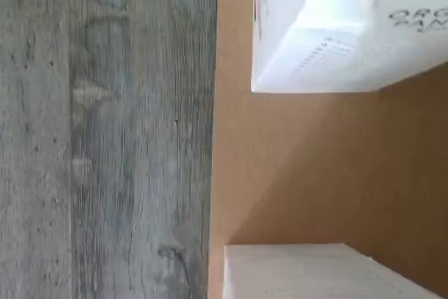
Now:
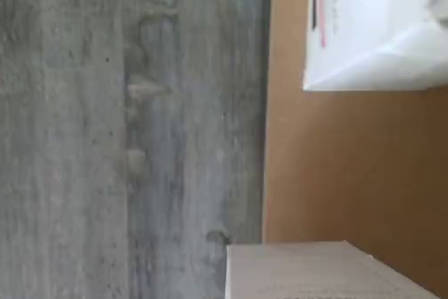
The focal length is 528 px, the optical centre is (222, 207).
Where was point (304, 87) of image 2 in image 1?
[252, 89]
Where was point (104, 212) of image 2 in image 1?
[46, 225]
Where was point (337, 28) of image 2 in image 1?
[268, 12]
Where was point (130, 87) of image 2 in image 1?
[76, 92]
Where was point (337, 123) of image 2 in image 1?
[288, 127]
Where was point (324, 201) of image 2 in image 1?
[275, 211]
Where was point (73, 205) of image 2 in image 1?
[13, 217]
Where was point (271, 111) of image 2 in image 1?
[217, 114]
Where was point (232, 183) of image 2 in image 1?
[185, 194]
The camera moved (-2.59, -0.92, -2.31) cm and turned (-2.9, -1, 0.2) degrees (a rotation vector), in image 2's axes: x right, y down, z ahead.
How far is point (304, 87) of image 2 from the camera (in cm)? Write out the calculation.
In image 1: (252, 89)
Lens distortion: small
With the camera's turn undone = (252, 89) rotated by (2.9, 1, -0.2) degrees = (261, 60)
Shift in x = 261 - 304 = -43 px
Pixels from centre = 261 - 222 = 39 px
Depth = (focal length * move right - pixels from centre * move ahead) / shift = (528 * (-2.59) - 39 * (-2.31)) / (-43) = (-1367.52 - (-90.09)) / (-43) = -1277.43 / (-43) = 29.7 cm
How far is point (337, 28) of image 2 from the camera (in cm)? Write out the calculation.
In image 1: (268, 12)
Lens distortion: small
With the camera's turn undone = (268, 12) rotated by (2.9, 1, -0.2) degrees = (278, -20)
Shift in x = 278 - 337 = -59 px
Pixels from centre = 278 - 222 = 56 px
Depth = (focal length * move right - pixels from centre * move ahead) / shift = (528 * (-2.59) - 56 * (-2.31)) / (-59) = (-1367.52 - (-129.36)) / (-59) = -1238.16 / (-59) = 21.0 cm
